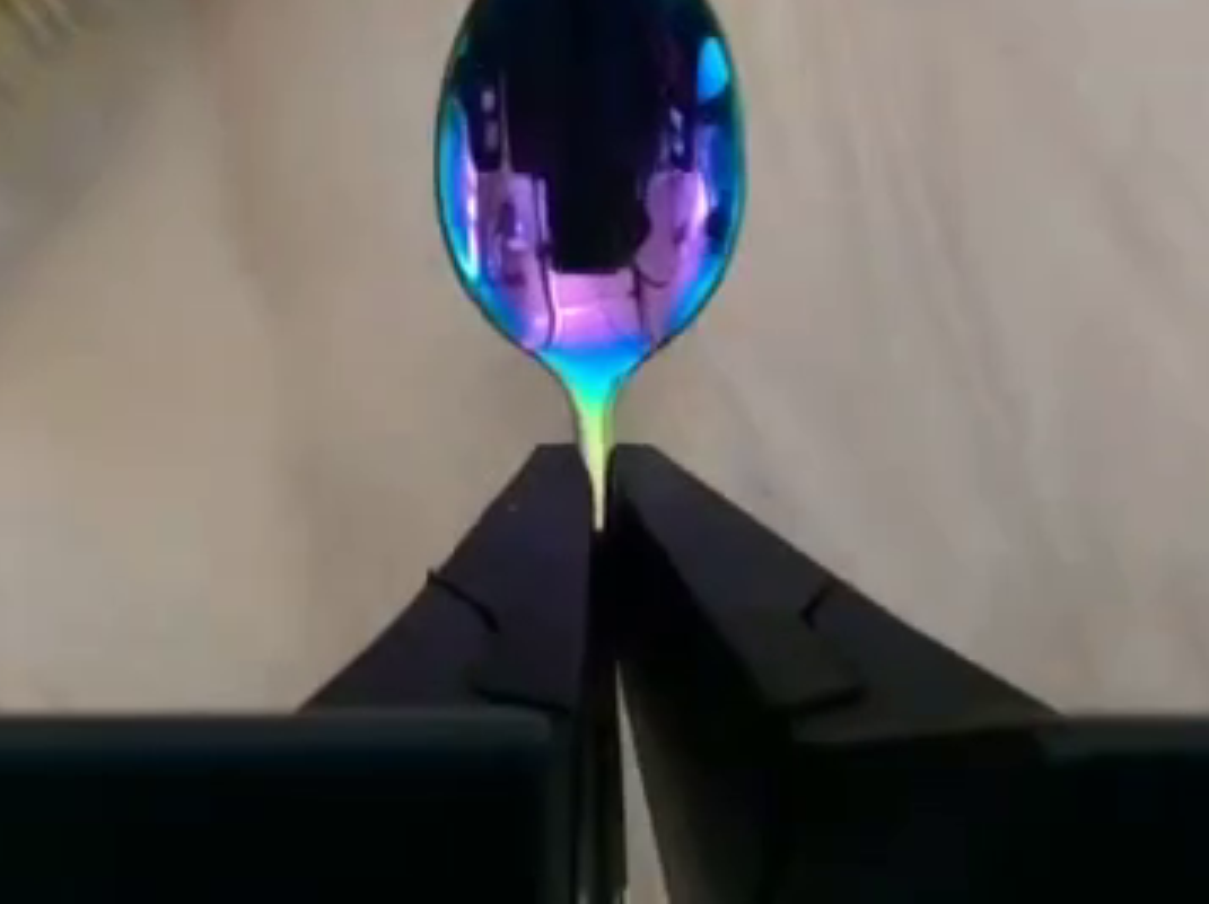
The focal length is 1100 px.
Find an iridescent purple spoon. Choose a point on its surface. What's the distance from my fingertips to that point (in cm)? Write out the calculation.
Where the fingertips would meet: pixel (591, 486), depth ~ 10.9 cm
Iridescent purple spoon: pixel (590, 126), depth ~ 10.7 cm
Forward = object depth - fingertip depth = 10.7 - 10.9 = -0.2 cm
Right of the fingertips ~ 0.0 cm
Down from the fingertips ~ -3.5 cm
Distance = sqrt(forward**2 + right**2 + down**2) = sqrt((-0.2)**2 + 0.0**2 + (-3.5)**2) = 3.5 cm
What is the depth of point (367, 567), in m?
0.138
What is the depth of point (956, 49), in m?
0.149
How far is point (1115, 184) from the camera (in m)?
0.143
